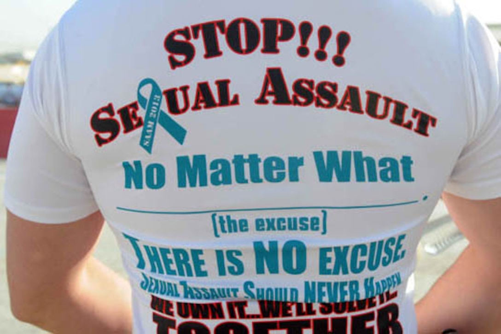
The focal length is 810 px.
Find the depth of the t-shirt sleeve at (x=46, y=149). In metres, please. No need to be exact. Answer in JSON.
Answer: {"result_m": 0.80}
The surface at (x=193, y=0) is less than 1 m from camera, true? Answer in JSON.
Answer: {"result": true}
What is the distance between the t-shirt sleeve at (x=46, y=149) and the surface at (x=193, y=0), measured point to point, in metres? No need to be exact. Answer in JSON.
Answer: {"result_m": 0.21}
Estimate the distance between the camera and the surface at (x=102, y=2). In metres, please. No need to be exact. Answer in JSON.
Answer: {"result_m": 0.76}
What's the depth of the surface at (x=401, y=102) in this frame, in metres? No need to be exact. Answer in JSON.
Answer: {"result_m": 0.76}
